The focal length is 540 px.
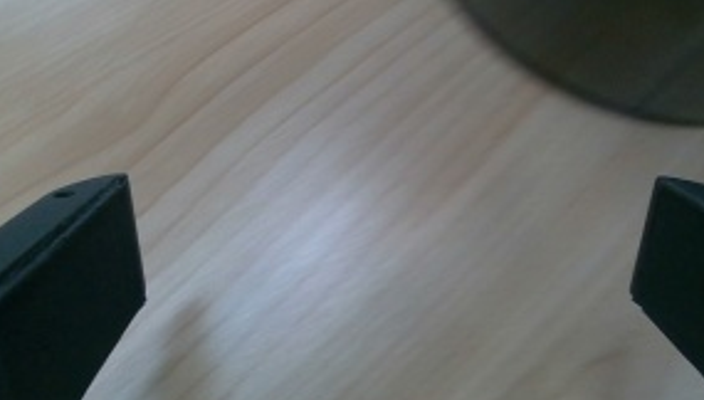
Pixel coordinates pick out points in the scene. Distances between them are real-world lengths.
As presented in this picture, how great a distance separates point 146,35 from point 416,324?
0.11 meters

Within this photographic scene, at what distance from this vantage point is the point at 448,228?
0.440 feet

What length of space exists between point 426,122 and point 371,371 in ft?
0.23

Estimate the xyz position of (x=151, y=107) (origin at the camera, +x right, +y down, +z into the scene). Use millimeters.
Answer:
(-53, -25, 143)

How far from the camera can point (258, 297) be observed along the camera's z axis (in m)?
0.12

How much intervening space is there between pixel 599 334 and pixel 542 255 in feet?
0.07

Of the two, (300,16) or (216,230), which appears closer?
(216,230)

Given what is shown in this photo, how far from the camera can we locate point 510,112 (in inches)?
5.96

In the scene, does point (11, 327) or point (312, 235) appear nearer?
point (11, 327)

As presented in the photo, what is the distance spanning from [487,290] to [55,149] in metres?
0.11

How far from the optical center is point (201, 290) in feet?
0.40

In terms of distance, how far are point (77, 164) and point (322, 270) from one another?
0.221 feet

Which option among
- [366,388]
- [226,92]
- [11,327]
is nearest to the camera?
[11,327]

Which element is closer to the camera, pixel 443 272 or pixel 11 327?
pixel 11 327

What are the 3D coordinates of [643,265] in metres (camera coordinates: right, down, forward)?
(0.049, 0.011, 0.089)

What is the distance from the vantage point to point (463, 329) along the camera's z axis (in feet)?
0.40

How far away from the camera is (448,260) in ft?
0.43

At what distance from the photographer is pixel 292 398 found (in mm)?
114

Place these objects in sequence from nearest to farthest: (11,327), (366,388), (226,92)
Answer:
(11,327)
(366,388)
(226,92)

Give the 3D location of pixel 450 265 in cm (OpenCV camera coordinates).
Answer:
(2.4, 1.6, 13.0)

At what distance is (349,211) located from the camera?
13.4cm

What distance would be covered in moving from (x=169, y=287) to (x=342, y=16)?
9.4cm

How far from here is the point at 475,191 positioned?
0.457 ft
